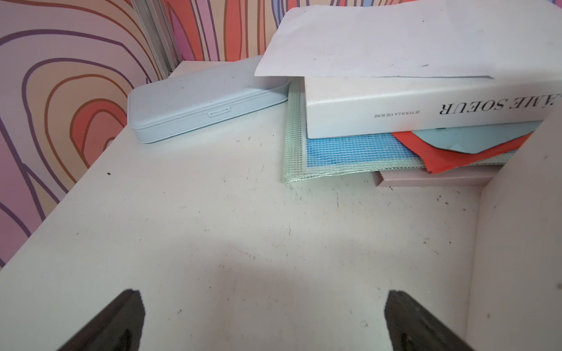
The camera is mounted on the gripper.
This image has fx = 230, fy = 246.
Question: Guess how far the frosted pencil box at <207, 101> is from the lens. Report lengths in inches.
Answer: 10.7

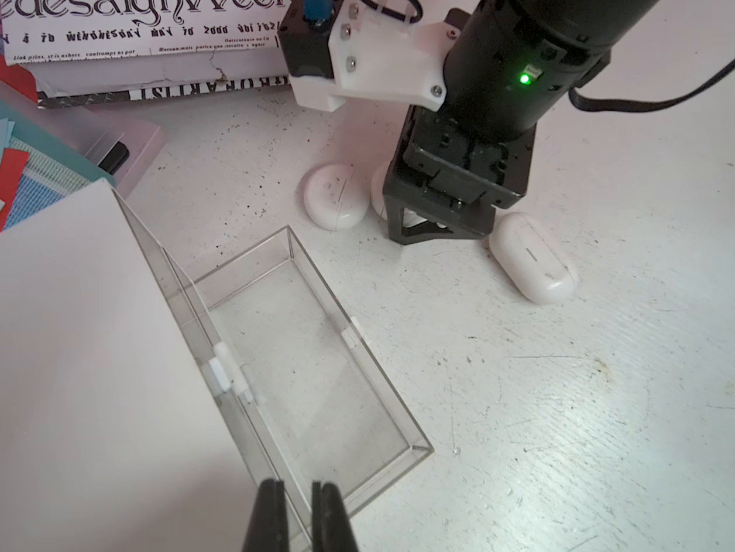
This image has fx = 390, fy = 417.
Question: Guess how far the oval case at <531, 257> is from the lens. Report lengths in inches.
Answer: 11.3

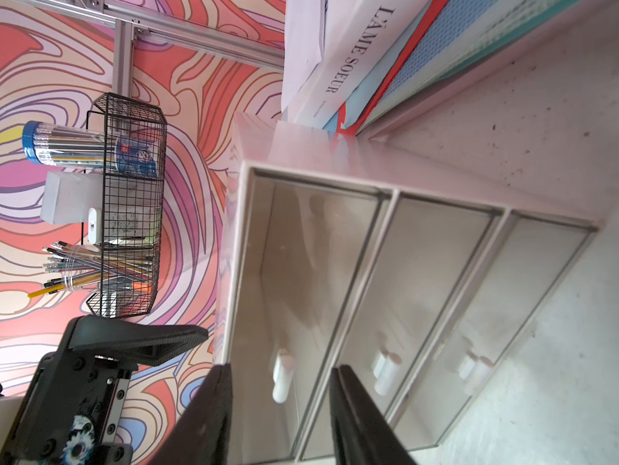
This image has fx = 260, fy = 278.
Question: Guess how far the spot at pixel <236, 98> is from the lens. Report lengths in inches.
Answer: 24.0

